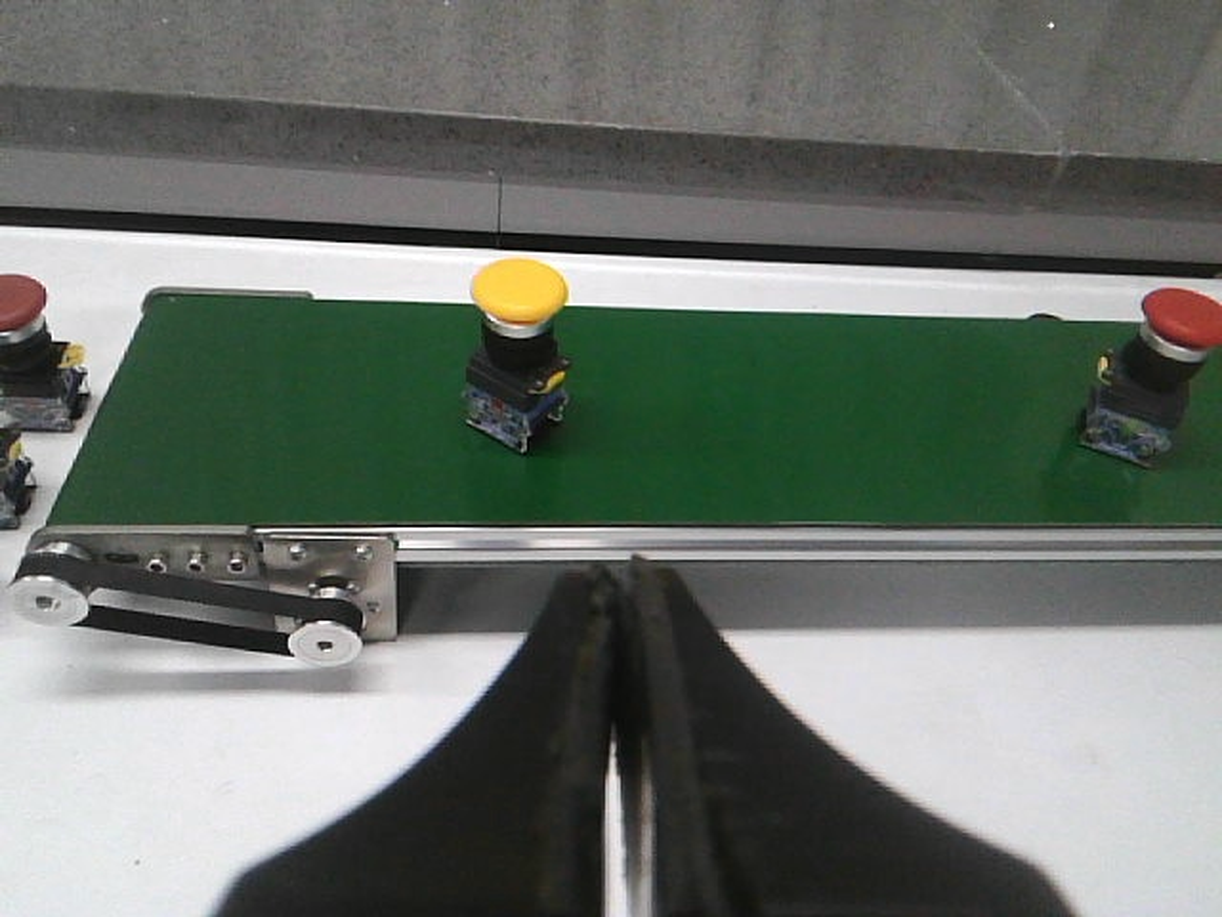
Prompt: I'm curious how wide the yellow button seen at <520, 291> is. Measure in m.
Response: 0.038 metres

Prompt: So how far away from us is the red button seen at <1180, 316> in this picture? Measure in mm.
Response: 401 millimetres

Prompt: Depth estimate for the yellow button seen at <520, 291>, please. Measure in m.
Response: 0.371 metres

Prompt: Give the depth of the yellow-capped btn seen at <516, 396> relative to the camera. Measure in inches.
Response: 15.0 inches

